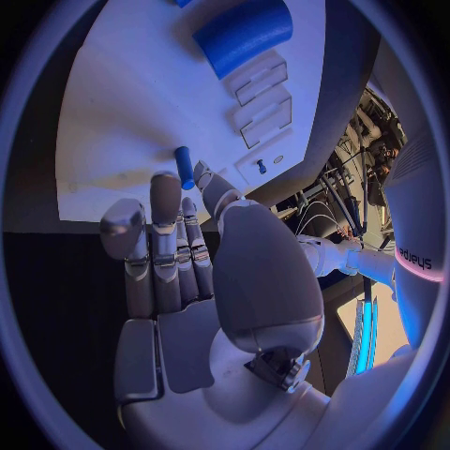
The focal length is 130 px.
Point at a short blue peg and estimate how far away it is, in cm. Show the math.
Position in the image: (183, 168)
Opposite edges: (180, 147), (189, 190)
Apparent size = √((189 − 180)² + (190 − 147)²) = 44 px
Real size ≈ 4.3 cm
Depth = focal length × real size / apparent size = 130 × 4.3 / 44 = 12.7 cm
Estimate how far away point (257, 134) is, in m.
0.142
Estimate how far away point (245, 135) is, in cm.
13.4
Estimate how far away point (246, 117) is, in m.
0.117
